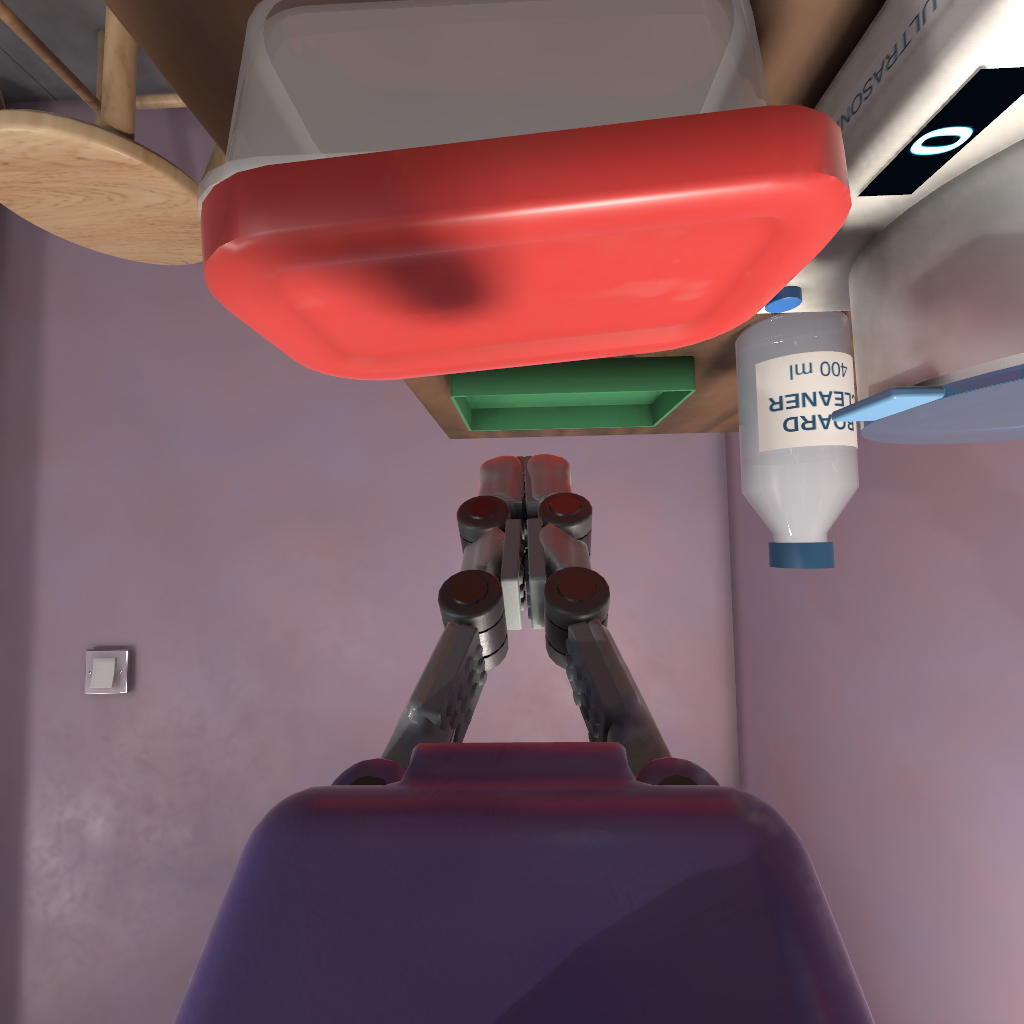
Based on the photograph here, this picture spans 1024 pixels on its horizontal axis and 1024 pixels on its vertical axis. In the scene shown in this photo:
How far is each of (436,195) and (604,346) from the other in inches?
3.89

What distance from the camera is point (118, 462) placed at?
0.973 meters

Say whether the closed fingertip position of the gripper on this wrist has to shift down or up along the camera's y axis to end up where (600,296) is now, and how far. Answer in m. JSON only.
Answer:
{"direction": "up", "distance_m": 0.068}

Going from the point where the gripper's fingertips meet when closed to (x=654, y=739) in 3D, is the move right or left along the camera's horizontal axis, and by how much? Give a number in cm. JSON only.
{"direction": "right", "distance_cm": 1.9}

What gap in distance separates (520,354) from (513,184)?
85 millimetres

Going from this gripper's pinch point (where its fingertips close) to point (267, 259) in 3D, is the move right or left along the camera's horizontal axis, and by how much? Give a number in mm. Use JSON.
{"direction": "left", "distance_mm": 61}

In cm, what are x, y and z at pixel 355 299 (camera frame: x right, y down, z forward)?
(-4.6, -6.3, 14.2)

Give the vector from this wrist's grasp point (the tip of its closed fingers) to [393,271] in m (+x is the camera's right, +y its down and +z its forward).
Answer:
(-0.036, -0.064, 0.000)

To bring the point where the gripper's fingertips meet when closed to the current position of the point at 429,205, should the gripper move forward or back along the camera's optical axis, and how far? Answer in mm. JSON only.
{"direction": "back", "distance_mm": 25}

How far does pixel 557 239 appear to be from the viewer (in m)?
0.123

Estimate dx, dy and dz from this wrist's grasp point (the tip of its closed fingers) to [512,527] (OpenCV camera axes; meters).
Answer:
(-0.004, 0.005, -0.020)

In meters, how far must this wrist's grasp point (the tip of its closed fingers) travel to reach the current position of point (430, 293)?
0.071

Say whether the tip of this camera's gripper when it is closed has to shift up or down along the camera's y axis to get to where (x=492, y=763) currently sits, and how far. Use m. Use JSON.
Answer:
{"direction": "down", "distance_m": 0.033}

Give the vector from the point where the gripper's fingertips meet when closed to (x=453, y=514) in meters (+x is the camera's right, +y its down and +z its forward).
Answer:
(-0.119, 0.006, 0.814)

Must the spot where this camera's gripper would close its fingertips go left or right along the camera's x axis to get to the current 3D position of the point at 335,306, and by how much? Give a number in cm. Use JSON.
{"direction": "left", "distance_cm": 5.7}

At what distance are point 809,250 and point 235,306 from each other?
15.9 cm

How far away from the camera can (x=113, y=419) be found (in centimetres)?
97.8

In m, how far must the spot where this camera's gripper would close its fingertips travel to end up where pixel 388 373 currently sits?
0.099

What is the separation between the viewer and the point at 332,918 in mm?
46

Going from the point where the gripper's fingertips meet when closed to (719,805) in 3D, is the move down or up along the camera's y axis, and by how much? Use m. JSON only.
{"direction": "down", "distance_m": 0.033}
